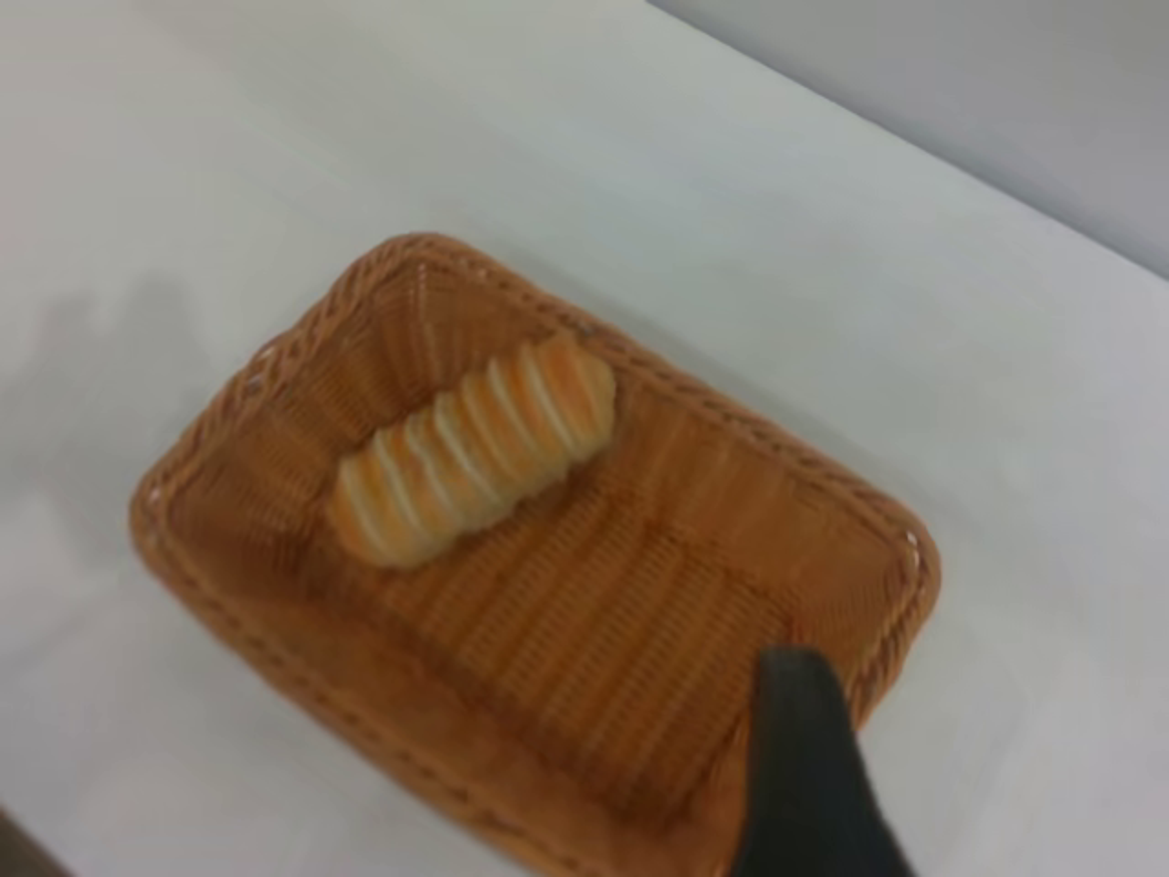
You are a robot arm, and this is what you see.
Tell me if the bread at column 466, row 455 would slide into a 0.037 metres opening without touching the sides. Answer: nope
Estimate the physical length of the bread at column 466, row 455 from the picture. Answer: roughly 0.145 metres
